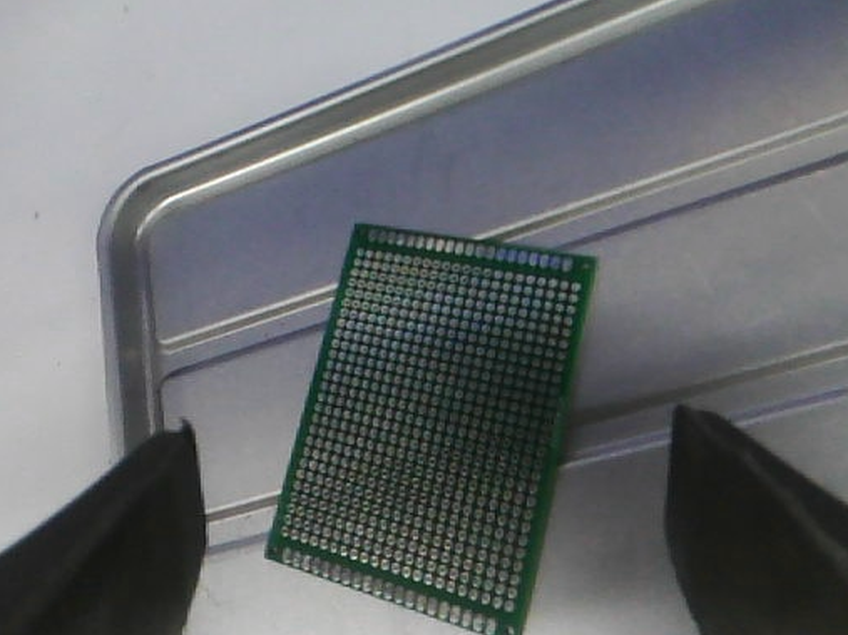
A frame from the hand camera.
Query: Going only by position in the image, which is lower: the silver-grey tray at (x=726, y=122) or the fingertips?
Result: In the image, the fingertips appear lower than the silver-grey tray at (x=726, y=122).
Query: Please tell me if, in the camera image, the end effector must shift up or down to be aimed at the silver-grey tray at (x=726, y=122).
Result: That's a move up.
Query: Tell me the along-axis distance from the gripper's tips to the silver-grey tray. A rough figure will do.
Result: That'd be 3 inches.
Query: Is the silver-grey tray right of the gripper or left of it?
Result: right
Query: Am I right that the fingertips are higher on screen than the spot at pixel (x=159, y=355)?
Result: No.
